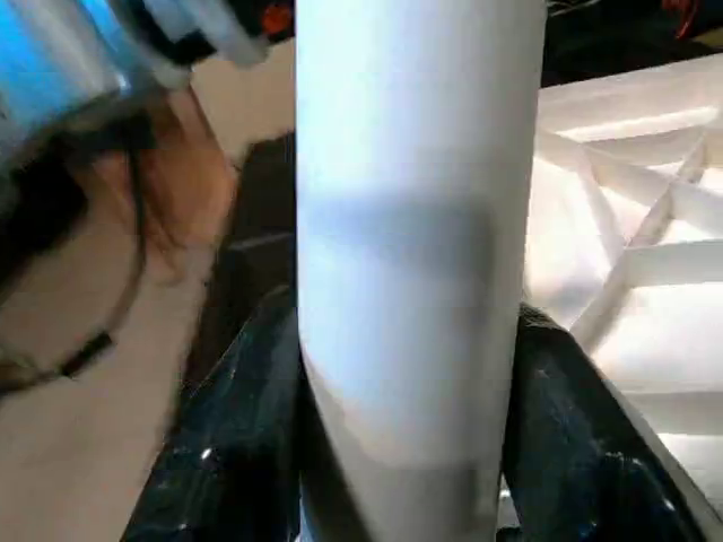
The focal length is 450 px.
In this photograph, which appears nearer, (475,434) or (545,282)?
(475,434)

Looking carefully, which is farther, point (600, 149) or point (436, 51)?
point (600, 149)

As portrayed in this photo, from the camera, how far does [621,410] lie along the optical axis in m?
0.065

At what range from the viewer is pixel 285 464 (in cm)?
6.8

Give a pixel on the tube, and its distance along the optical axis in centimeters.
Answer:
(412, 225), 6.6 centimeters

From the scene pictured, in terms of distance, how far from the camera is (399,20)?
0.197ft

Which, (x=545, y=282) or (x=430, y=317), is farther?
(x=545, y=282)

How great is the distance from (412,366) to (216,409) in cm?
3.0

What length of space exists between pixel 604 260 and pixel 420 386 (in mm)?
302

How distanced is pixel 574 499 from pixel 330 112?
0.225 ft

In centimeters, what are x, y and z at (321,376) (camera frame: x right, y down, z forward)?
(-0.7, 1.8, 7.8)

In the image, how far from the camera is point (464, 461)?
0.077 meters

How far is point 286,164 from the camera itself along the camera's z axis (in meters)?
0.680

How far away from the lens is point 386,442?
0.075 metres

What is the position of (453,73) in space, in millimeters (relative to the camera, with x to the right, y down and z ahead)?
(13, -28, 61)

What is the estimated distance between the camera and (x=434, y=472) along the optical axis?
0.250 ft

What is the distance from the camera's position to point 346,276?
71 millimetres

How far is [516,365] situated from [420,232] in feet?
0.112
